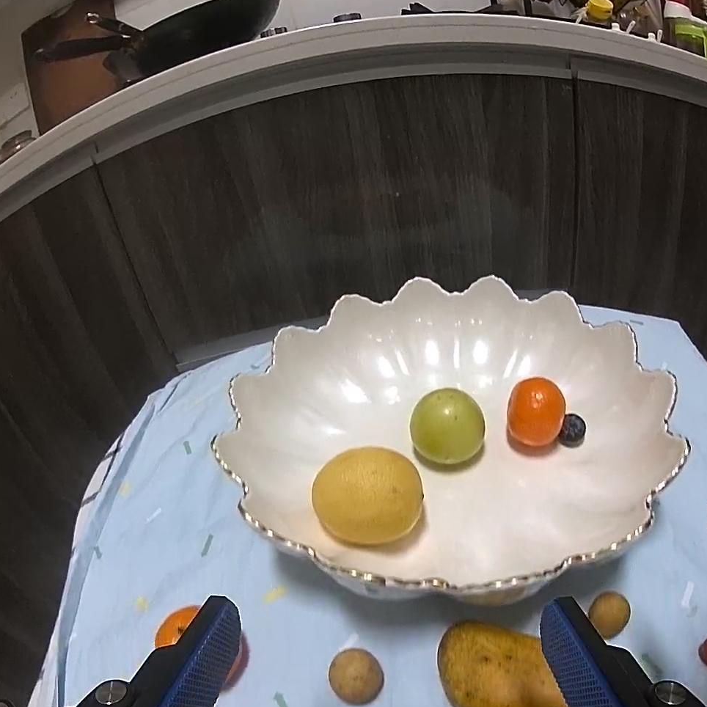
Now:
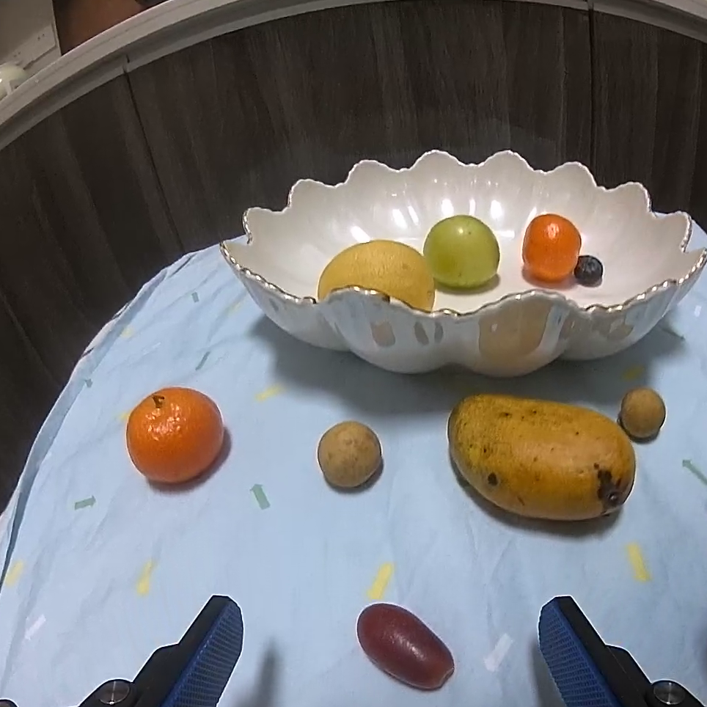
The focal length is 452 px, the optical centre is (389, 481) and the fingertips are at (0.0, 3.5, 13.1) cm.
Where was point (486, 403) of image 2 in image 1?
[470, 642]
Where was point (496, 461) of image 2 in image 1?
[476, 705]
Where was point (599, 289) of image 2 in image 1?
[581, 449]
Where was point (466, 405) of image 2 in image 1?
[453, 641]
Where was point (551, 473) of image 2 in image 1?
out of view
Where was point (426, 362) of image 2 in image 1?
[418, 599]
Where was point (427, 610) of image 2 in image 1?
out of view
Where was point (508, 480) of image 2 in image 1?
out of view
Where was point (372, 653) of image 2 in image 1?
out of view
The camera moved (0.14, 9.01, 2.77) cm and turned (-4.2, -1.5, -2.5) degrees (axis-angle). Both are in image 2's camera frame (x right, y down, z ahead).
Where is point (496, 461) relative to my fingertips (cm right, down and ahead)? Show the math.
In image 1: (476, 705)
Lens distortion: too large to triangulate
Depth ≈ 15.1 cm
Right of the camera = (x - centre x) * depth / focal length = (496 - 389) * 15.1 / 452 = 3.6 cm
Down from the camera = (y - centre y) * depth / focal length = (461 - 481) * 15.1 / 452 = -0.7 cm
Offset = (right, down, depth) - fingertips = (3.6, -0.7, 15.1) - (0.0, 3.5, 13.1) = (3.6, -4.2, 2.0) cm
Is that point where the fingertips would close? no
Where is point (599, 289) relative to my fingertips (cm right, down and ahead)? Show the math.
In image 1: (581, 449)
Lens distortion: too large to triangulate
Depth ≈ 25.2 cm
Right of the camera ≈ 13.7 cm
Down from the camera ≈ -12.5 cm
Offset = (right, down, depth) - fingertips = (13.7, -12.5, 25.2) - (0.0, 3.5, 13.1) = (13.7, -16.0, 12.1) cm
Is that point where the fingertips would close? no
